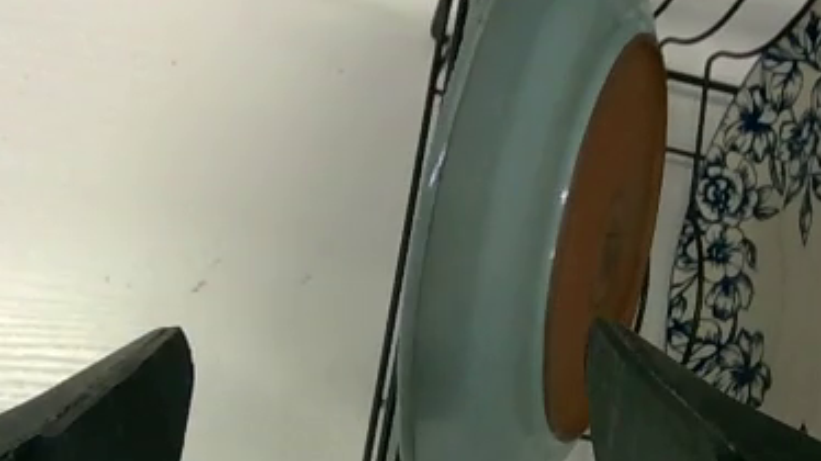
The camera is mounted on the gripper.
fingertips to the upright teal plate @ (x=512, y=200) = 7.2 centimeters
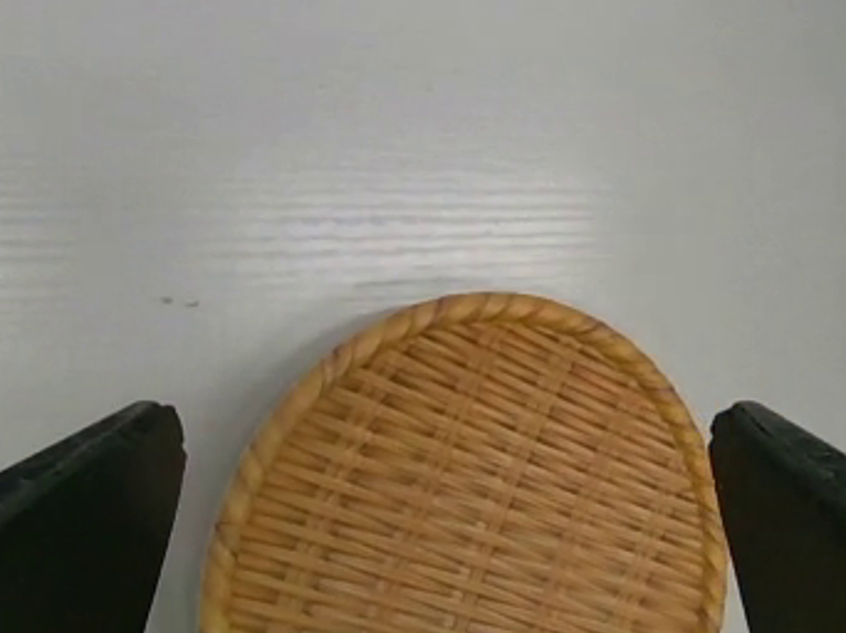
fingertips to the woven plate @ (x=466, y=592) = 15.7 centimeters
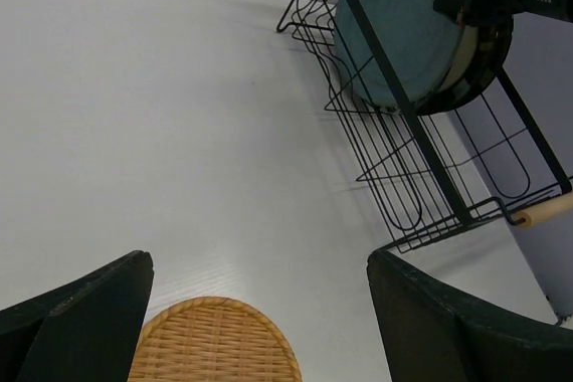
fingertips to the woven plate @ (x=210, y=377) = 24.4 centimeters
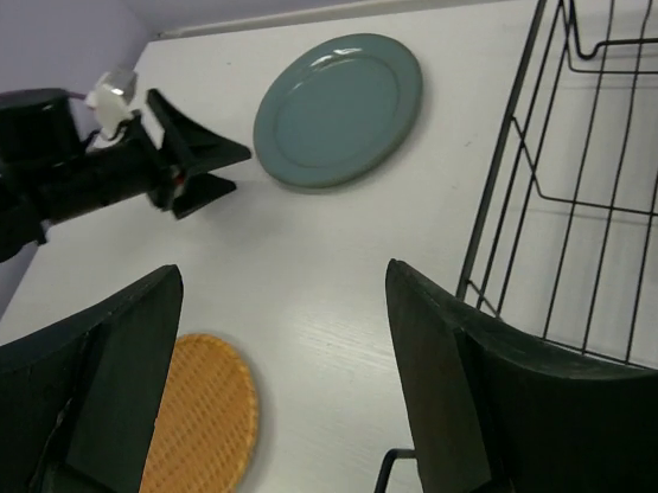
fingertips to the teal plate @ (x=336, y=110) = 44.3 centimeters
